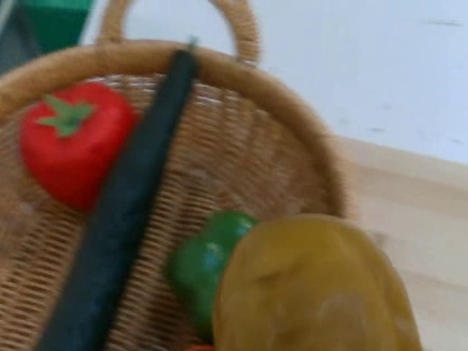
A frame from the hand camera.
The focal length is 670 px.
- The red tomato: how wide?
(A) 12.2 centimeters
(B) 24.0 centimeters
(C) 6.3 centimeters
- C
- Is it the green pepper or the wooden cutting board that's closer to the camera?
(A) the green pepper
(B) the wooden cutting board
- A
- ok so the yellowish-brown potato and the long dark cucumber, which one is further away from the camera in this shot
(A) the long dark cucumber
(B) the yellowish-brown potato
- A
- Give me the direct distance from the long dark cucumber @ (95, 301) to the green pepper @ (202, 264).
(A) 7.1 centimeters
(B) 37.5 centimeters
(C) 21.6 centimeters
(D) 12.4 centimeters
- A
